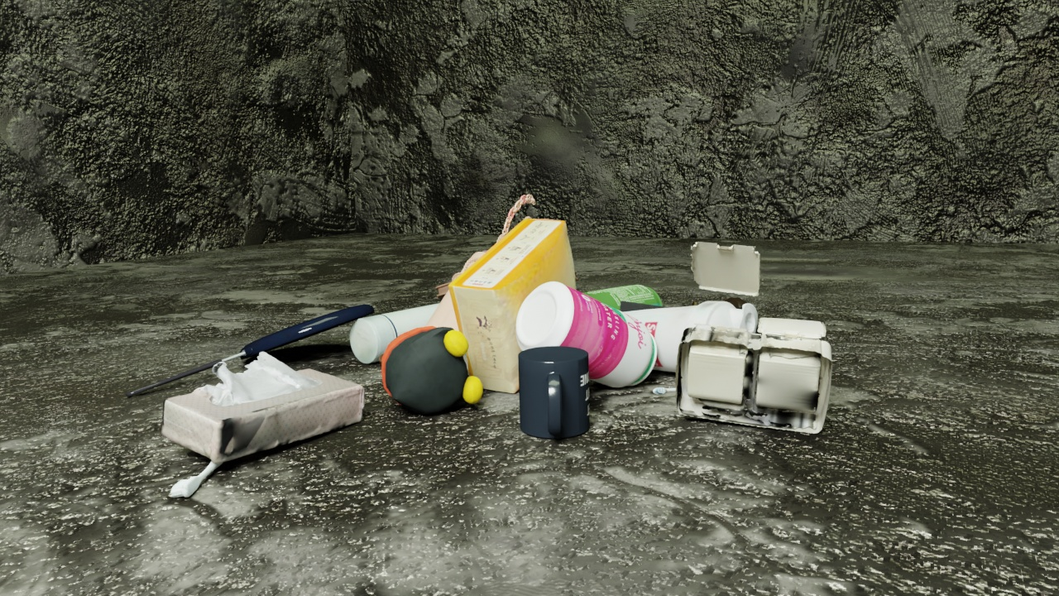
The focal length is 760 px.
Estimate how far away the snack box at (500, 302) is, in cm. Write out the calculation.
Edge pixels: (561, 220), (474, 375)
Real size ≈ 22.2 cm
Size in pixels = √((561 - 474)² + (375 - 220)²) = 178 px
Depth = focal length · real size / size in pixels = 760 · 22.2 / 178 = 94.8 cm
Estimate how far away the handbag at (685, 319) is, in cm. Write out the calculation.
Edge pixels: (637, 319), (754, 306)
Real size ≈ 16.9 cm
Size in pixels = √((754 - 637)² + (319 - 306)²) = 118 px
Depth = focal length · real size / size in pixels = 760 · 16.9 / 118 = 108.8 cm
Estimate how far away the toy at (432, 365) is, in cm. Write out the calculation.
Edge pixels: (382, 385), (482, 385)
Real size ≈ 11.3 cm
Size in pixels = 482 - 382 = 100 px
Depth = focal length · real size / size in pixels = 760 · 11.3 / 100 = 85.9 cm
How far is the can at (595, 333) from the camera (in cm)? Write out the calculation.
Edge pixels: (519, 308), (654, 365)
Real size ≈ 17.0 cm
Size in pixels = √((654 - 519)² + (365 - 308)²) = 147 px
Depth = focal length · real size / size in pixels = 760 · 17.0 / 147 = 87.9 cm
